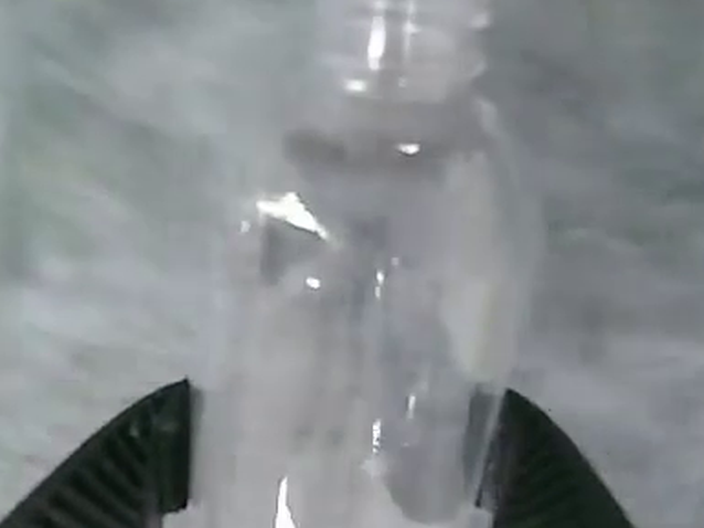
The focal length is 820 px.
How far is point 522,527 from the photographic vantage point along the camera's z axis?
101 mm

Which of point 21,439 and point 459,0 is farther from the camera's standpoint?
point 21,439

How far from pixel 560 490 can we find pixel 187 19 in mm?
79

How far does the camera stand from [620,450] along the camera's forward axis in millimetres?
145

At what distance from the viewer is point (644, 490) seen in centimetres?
15.0

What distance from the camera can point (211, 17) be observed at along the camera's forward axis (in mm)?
110

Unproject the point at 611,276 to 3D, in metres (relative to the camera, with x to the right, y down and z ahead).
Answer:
(0.040, 0.002, 0.128)

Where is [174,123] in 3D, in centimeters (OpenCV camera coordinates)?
(-2.5, -2.0, 11.8)

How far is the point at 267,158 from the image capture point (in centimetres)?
11.7

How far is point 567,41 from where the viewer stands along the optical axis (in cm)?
11.0

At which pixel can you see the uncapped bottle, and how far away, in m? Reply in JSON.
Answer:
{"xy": [399, 205], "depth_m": 0.116}

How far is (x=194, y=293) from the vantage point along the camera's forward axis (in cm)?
12.9

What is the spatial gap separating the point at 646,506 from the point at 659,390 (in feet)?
0.090

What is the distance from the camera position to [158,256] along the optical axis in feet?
0.421

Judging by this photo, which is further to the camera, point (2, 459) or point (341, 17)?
point (2, 459)

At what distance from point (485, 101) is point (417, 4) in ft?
0.052
